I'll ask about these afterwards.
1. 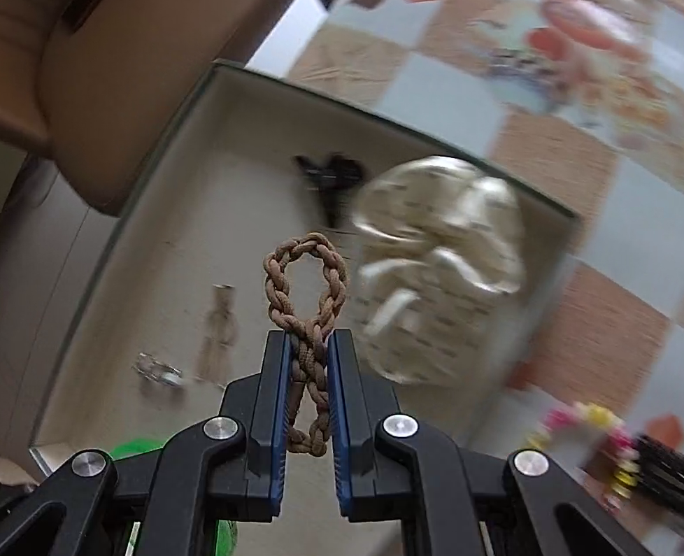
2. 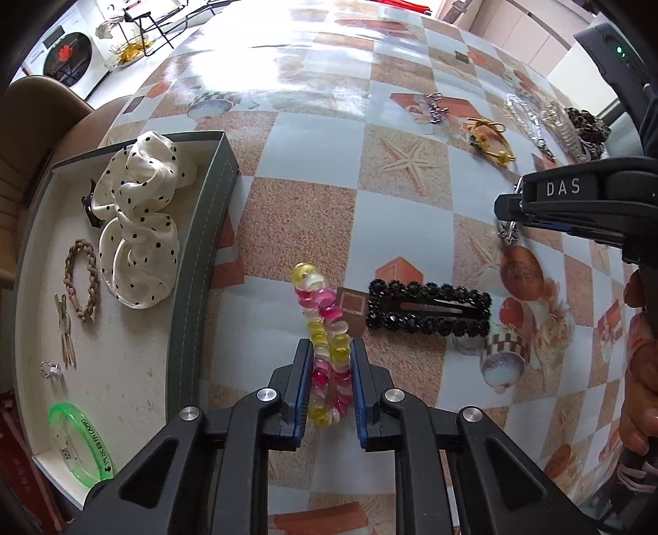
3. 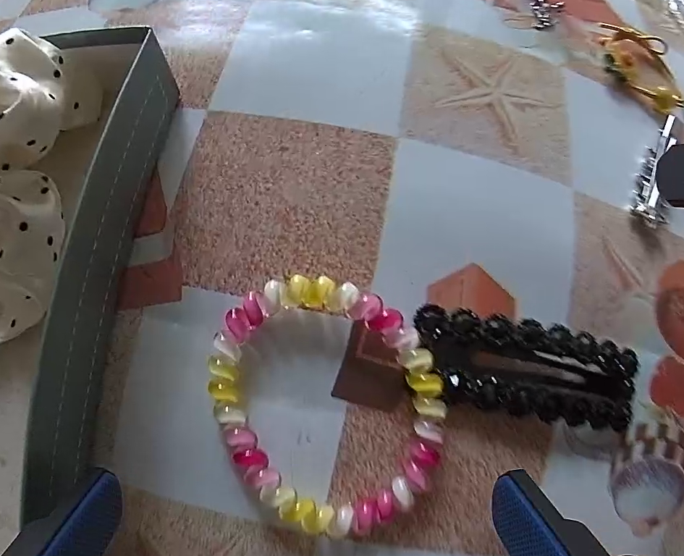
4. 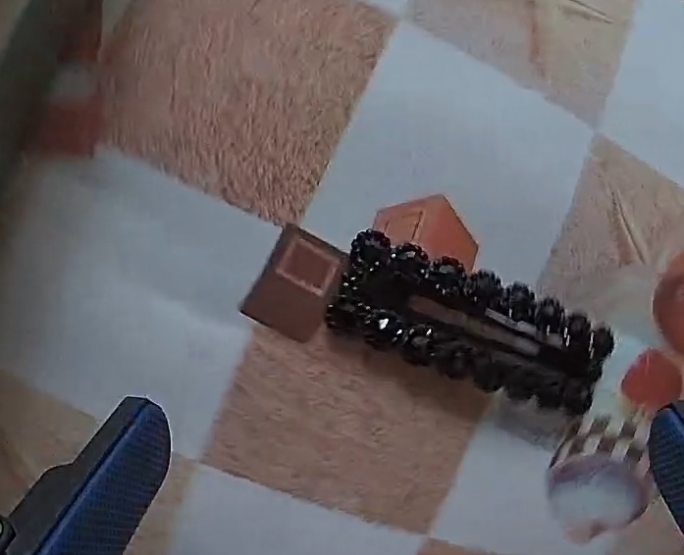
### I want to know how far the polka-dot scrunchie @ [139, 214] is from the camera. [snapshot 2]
Looks like 3.7 in.

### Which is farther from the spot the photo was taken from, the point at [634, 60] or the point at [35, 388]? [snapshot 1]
My answer is the point at [35, 388].

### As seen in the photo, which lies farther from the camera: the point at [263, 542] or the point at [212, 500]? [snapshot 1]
I'd go with the point at [263, 542].

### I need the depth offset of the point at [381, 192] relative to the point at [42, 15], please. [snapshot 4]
The gap is 1.6 in.

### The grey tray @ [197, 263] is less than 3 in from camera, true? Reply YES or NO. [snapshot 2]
NO

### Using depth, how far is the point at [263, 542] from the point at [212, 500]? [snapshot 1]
That's roughly 7.4 in.

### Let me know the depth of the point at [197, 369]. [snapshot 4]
Depth: 5.9 in.

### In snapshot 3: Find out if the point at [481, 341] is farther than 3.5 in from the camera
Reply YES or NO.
YES

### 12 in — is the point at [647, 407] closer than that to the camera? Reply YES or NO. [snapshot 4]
YES

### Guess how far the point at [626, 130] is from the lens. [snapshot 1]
Somewhere near 7.4 in.

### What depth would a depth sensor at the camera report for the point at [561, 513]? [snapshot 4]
That's 6.7 in.

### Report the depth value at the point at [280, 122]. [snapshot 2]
Approximately 6.2 in.

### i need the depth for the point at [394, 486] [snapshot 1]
I'd estimate 2.8 in.

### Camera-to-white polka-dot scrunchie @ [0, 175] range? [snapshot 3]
The camera is 3.6 in from the white polka-dot scrunchie @ [0, 175].

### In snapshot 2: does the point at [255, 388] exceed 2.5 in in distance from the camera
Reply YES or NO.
YES

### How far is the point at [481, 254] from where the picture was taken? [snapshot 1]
6.0 in or so.

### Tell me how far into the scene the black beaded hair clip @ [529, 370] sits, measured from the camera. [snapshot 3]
4.9 in, roughly.

